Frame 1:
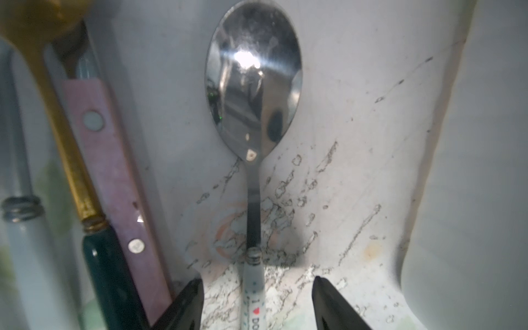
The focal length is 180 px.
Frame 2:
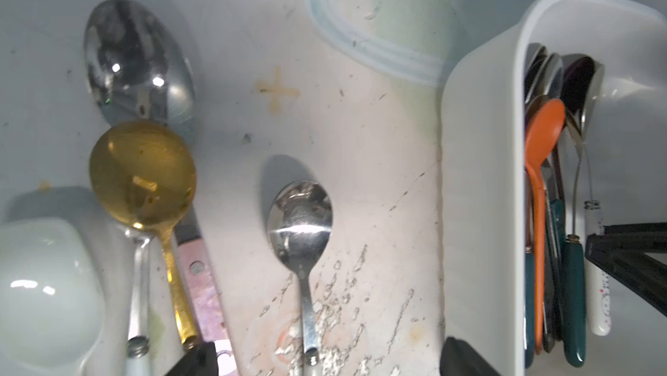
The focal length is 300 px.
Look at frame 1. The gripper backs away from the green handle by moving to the right.
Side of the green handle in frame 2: right.
